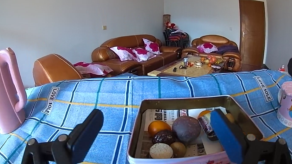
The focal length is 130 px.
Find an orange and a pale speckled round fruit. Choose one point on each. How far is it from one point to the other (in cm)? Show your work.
Orange: at (158, 127), depth ≈ 20.9 cm
Pale speckled round fruit: at (161, 151), depth ≈ 15.6 cm
Offset across the image ≈ 1.5 cm
Depth offset = 20.9 - 15.6 = 5.3 cm
Distance = √(offset across the image² + depth offset²) = √(1.5² + 5.3²) = 5.5 cm
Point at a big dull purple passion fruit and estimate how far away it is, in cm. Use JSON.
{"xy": [186, 129], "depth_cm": 18.4}
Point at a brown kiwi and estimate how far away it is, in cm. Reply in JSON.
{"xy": [177, 149], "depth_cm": 16.8}
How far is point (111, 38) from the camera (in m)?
2.711
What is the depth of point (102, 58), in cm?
220.4
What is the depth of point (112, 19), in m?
2.645
